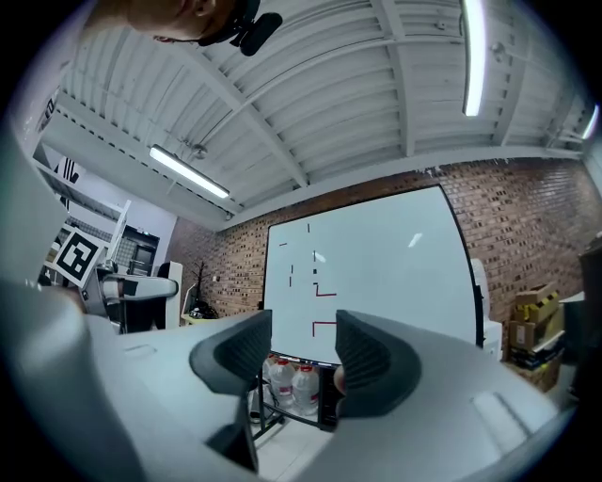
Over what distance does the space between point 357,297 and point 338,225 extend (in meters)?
0.420

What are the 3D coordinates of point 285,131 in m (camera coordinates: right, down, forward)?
(-0.197, -1.320, 1.482)

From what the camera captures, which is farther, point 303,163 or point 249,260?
point 249,260

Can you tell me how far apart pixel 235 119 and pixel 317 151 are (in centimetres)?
110.0

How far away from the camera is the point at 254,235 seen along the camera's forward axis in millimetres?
2299

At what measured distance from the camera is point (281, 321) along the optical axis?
2.586 feet

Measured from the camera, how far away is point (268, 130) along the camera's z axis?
4.484ft

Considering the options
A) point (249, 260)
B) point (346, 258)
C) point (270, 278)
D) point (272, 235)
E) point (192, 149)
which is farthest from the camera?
point (249, 260)

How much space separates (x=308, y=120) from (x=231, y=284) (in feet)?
8.512

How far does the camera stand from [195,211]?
2.362 m

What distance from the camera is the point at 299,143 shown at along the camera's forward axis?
1.644 meters

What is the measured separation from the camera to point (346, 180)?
5.893ft

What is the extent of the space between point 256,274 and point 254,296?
0.311 meters

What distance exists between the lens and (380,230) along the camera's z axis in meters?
0.700

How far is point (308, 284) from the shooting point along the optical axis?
2.614 feet

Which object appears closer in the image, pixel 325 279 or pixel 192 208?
pixel 325 279

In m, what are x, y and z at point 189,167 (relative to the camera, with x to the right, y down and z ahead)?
(-1.379, -0.893, 1.369)
